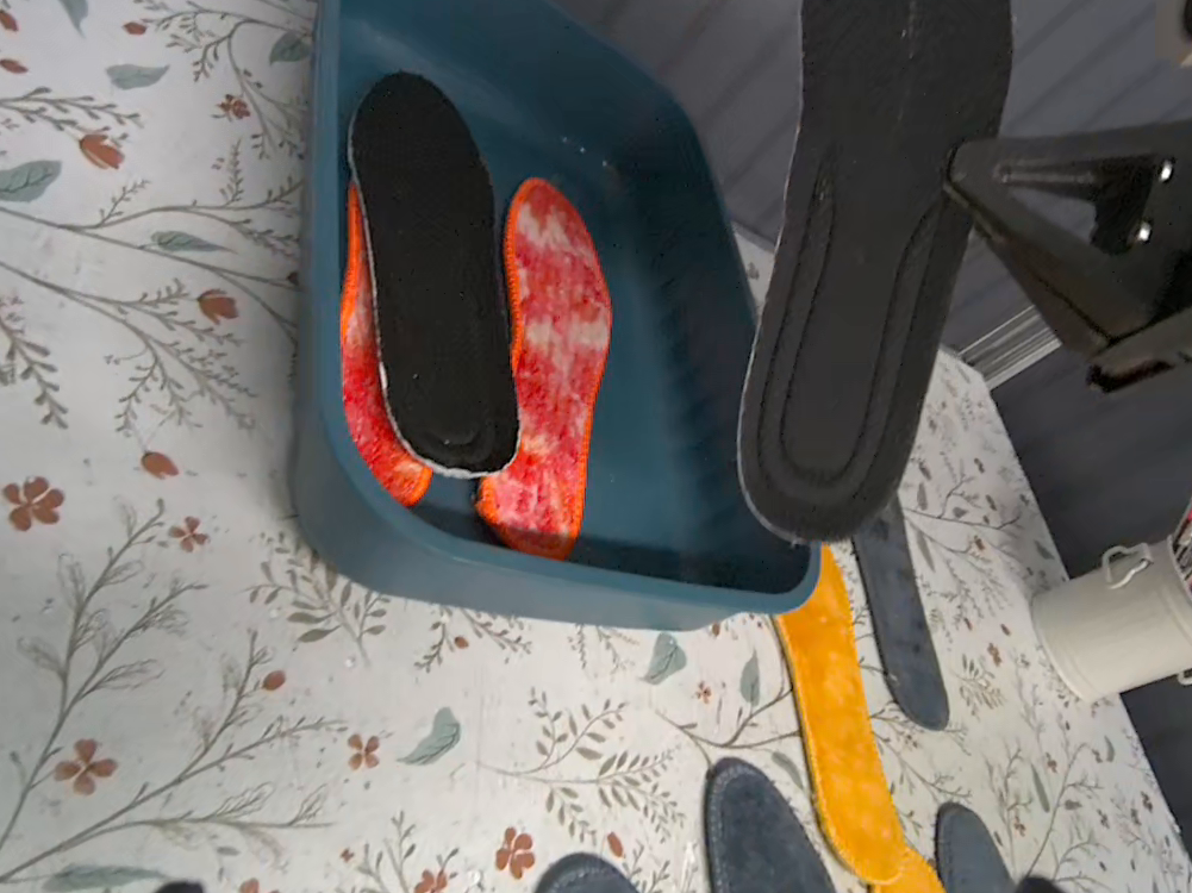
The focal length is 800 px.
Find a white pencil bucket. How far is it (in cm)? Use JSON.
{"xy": [1122, 624], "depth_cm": 61.9}
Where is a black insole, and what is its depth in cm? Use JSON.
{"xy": [431, 226], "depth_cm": 38.4}
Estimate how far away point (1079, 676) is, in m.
0.649
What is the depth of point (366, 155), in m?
0.377
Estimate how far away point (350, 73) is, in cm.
42.7
